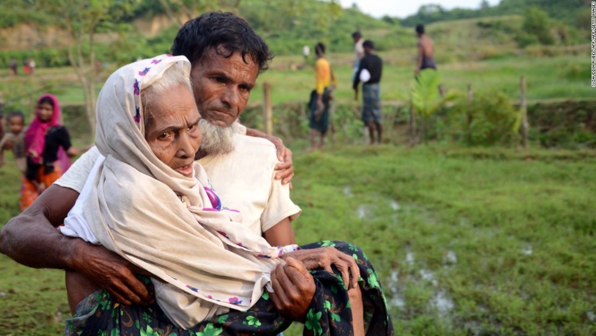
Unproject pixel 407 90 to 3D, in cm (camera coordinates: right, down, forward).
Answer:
(288, -203, 1620)

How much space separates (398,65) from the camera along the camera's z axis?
2645cm

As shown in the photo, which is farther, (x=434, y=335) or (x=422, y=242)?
(x=422, y=242)

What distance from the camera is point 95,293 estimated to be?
1830mm

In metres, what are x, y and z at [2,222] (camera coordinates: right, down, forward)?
(-3.02, 0.55, 6.32)

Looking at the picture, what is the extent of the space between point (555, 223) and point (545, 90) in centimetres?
906

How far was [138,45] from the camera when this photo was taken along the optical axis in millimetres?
12203

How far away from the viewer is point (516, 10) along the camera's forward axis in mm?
49812

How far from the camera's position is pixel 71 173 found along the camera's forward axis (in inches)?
86.5

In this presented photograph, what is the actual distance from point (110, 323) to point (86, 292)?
5.3 inches

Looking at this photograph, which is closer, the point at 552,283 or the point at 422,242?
the point at 552,283

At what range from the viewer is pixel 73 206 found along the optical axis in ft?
6.75

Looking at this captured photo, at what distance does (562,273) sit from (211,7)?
620 cm

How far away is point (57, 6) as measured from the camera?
9.87m

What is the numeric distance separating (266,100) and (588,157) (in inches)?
185

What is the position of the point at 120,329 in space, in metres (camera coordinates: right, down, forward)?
(-0.52, 0.47, 1.80)

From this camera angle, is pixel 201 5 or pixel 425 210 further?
pixel 201 5

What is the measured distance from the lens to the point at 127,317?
5.99ft

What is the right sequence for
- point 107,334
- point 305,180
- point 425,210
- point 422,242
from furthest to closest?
1. point 305,180
2. point 425,210
3. point 422,242
4. point 107,334

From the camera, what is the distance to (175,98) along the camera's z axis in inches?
74.4

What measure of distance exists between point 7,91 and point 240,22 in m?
16.3

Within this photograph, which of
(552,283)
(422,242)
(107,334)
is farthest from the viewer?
(422,242)

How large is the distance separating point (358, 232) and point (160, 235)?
421 centimetres
